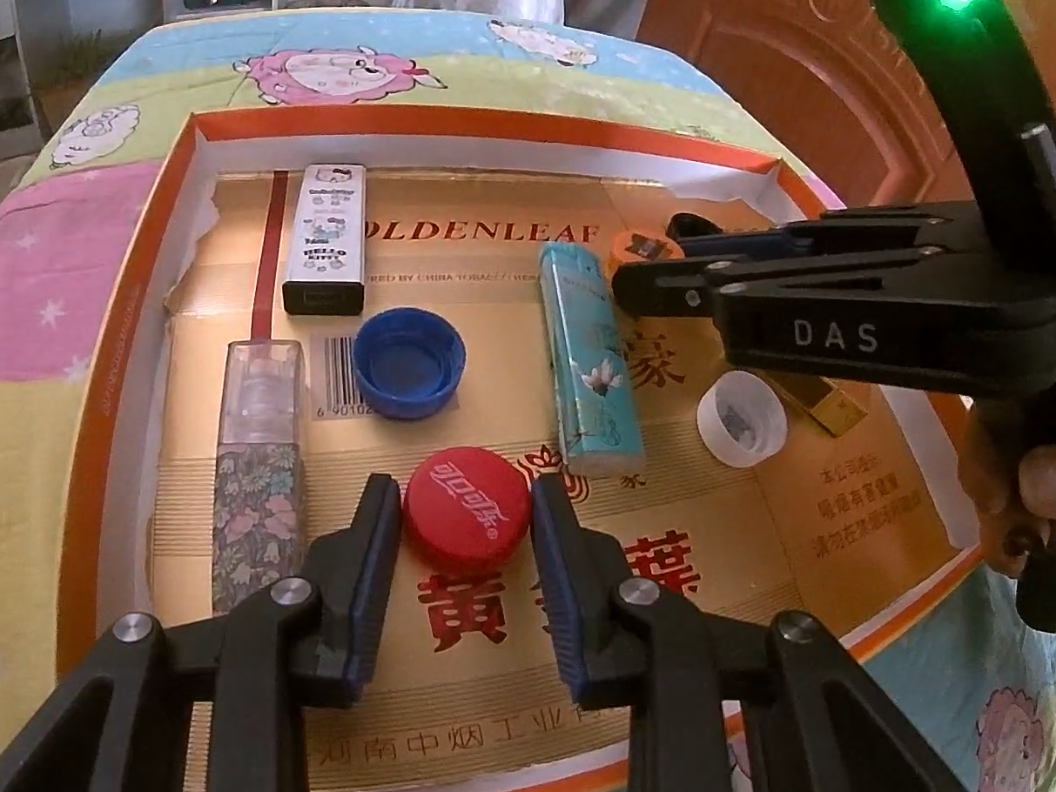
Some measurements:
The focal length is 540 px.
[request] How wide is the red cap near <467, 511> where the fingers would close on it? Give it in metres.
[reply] The red cap near <467, 511>: about 0.029 metres.
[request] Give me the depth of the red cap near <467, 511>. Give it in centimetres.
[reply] The camera is 11.5 centimetres from the red cap near <467, 511>.
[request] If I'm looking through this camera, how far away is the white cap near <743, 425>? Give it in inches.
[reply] Depth: 6.3 inches.
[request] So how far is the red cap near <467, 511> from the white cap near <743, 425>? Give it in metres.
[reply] That's roughly 0.104 metres.
